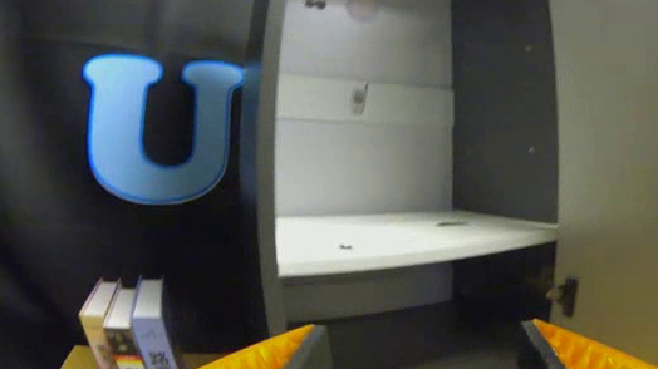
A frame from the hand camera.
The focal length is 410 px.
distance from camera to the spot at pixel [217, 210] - 76 cm
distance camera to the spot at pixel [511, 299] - 55 cm
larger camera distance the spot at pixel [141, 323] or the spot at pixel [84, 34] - the spot at pixel [84, 34]
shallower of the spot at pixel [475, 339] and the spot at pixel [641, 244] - the spot at pixel [641, 244]
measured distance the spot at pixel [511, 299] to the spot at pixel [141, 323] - 51 cm
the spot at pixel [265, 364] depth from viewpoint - 12 cm
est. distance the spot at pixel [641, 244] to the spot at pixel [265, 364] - 41 cm
